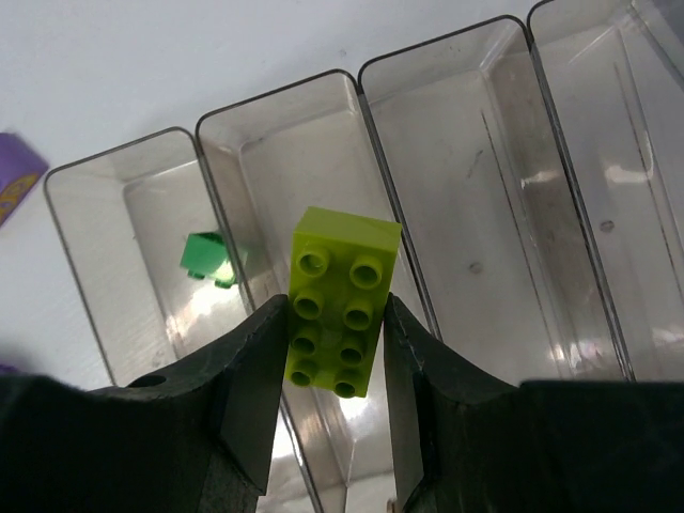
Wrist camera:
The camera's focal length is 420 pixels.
Looking from the camera, where would a wedge on the yellow-green brick at (340, 302) stop it from drifting sideways into the sorted green brick at (208, 259), left or right?
Answer: Left
Hauling the sorted green brick at (208, 259) over to the yellow-green brick at (340, 302), which side of the sorted green brick at (208, 259) is the leading side, left or right?
Answer: Right
